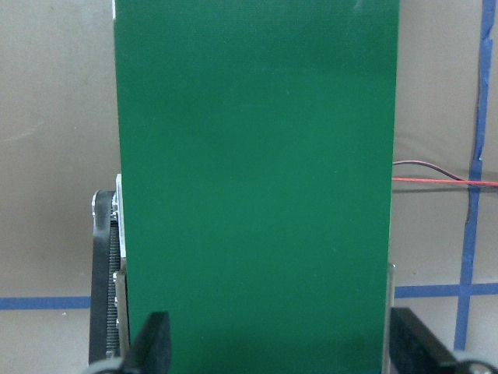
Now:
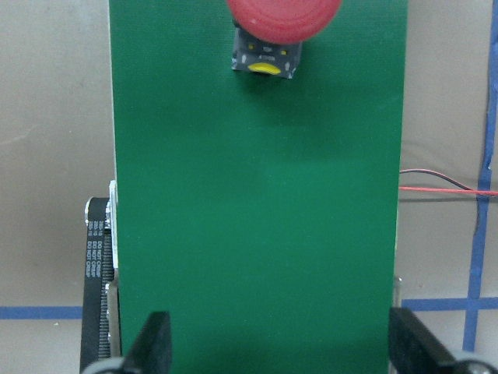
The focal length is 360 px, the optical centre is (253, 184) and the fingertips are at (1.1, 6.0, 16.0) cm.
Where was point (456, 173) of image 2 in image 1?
[448, 164]
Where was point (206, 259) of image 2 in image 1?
[209, 252]
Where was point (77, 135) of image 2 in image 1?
[82, 131]
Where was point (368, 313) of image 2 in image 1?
[364, 306]
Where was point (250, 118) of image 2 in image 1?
[249, 114]
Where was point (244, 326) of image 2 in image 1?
[244, 320]
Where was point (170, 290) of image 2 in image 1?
[174, 281]
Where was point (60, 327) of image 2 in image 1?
[68, 317]
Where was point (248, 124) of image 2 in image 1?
[247, 120]
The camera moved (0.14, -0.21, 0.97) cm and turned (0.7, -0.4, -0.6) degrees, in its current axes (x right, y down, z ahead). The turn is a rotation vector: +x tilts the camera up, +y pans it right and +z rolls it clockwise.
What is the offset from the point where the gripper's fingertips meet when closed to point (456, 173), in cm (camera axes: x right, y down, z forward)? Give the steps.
Same point in image 1: (448, 164)
Lens distortion: small
With the camera's turn undone = (448, 164) rotated by (-0.7, 0.4, 0.6) degrees = (451, 170)
Shift in x = 451 - 456 = -5 px, too small to triangulate
Depth ~ 26.7 cm
Right of the camera = (x - centre x) * depth / focal length = (456 - 253) * 26.7 / 360 = 15.1 cm
Down from the camera = (y - centre y) * depth / focal length = (173 - 184) * 26.7 / 360 = -0.8 cm
From the fingertips = (right, down, depth) - fingertips = (15.1, -0.8, 26.7) - (1.1, 6.0, 16.0) = (14.0, -6.8, 10.7) cm
Would closing now pinch that exact spot? no
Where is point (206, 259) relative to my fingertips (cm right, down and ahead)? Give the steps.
Same point in image 1: (209, 252)
Lens distortion: small
With the camera's turn undone = (209, 252) rotated by (-0.7, 0.4, 0.6) degrees = (211, 256)
Shift in x = 211 - 206 = 5 px, too small to triangulate
Depth ~ 19.1 cm
Right of the camera = (x - centre x) * depth / focal length = (206 - 253) * 19.1 / 360 = -2.5 cm
Down from the camera = (y - centre y) * depth / focal length = (259 - 184) * 19.1 / 360 = 4.0 cm
From the fingertips = (right, down, depth) - fingertips = (-2.5, 4.0, 19.1) - (1.1, 6.0, 16.0) = (-3.6, -2.0, 3.1) cm
Would closing now pinch that exact spot? no
